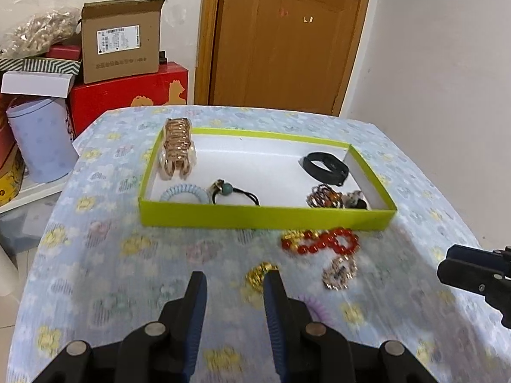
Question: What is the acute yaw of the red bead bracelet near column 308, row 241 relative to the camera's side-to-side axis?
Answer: 10 deg

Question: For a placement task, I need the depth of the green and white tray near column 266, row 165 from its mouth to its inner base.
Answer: 29 mm

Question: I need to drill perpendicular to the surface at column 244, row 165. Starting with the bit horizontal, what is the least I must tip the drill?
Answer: 89 deg

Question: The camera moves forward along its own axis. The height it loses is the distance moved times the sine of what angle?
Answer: 38 deg

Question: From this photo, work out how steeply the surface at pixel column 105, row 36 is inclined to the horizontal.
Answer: 90 deg

